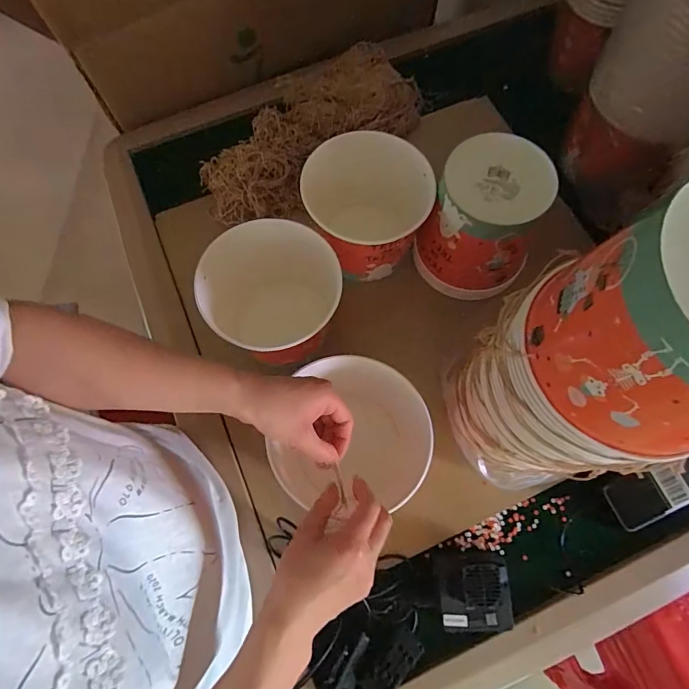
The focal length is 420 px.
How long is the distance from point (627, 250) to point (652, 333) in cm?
5.0

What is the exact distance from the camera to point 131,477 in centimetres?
30.3

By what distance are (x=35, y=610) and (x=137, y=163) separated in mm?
706

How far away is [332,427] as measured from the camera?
0.403 metres

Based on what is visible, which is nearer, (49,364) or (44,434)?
(44,434)

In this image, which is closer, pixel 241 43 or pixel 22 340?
pixel 22 340

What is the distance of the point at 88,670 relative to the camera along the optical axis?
21.8cm

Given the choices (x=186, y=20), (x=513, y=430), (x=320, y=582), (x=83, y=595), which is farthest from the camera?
(x=186, y=20)

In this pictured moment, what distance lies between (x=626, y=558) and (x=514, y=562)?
0.130 m

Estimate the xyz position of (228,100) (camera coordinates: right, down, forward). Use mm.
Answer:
(-200, -424, 736)

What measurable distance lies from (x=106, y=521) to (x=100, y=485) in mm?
24

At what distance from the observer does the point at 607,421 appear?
28.5cm

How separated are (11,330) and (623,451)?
463 millimetres

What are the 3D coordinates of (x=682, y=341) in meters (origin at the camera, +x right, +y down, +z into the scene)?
(0.163, -0.001, 0.205)

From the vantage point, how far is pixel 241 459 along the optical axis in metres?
0.547

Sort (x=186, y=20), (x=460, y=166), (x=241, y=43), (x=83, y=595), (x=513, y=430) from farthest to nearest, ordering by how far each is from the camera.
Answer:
(x=241, y=43)
(x=186, y=20)
(x=460, y=166)
(x=513, y=430)
(x=83, y=595)

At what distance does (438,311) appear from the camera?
2.021 feet

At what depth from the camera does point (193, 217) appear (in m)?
0.665

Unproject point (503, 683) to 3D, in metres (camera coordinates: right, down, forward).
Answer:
(0.177, 0.377, 0.472)

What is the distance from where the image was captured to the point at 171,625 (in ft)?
1.023

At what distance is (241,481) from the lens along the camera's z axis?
21.32 inches

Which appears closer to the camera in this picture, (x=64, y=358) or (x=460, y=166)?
(x=64, y=358)

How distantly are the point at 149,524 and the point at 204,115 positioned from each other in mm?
683
